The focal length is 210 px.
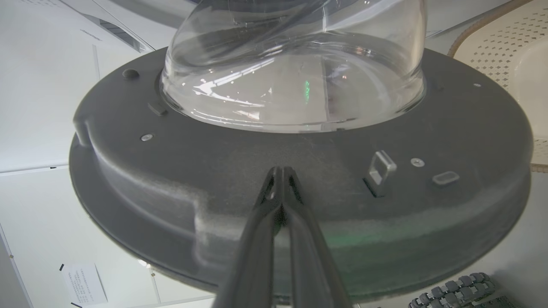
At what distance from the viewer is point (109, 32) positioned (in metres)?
0.322

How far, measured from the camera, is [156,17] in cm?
30.0

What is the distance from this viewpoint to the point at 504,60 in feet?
1.353

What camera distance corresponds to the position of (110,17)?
286mm

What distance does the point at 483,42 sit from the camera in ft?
1.180
